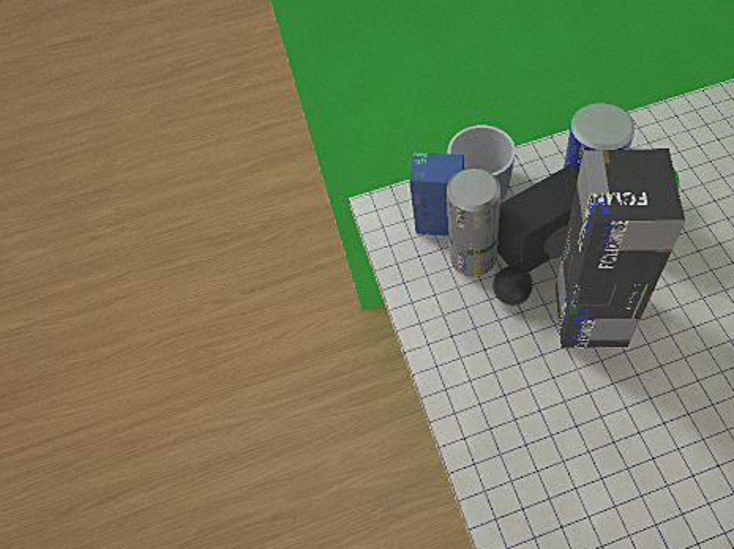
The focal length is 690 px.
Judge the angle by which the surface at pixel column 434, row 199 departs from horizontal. around 90°
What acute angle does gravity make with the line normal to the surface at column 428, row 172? around 1°
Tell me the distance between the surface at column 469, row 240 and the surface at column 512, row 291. around 71 mm
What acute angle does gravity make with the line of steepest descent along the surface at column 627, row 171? around 90°
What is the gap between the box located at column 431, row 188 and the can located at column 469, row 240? around 6 mm
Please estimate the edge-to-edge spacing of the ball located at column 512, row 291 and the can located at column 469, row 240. around 16 mm
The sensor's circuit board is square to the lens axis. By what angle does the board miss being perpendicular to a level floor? around 59°
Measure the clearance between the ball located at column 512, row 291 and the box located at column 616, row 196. around 27 mm
